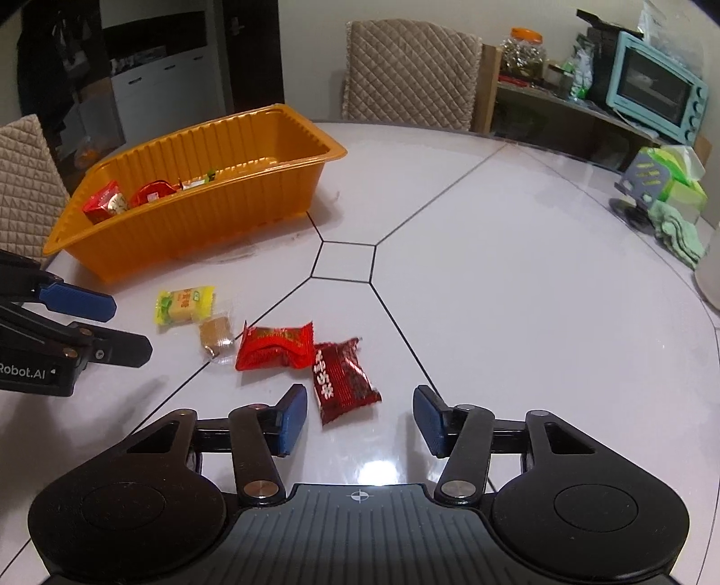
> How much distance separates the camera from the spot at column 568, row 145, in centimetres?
Approx. 107.3 centimetres
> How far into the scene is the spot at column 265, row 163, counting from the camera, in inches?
Approx. 15.3 inches
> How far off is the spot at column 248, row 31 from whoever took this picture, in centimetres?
Approx. 204.2 centimetres
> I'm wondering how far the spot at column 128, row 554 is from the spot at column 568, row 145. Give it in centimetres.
Approx. 155.4 centimetres
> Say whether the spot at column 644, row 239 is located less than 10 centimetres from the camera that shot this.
No
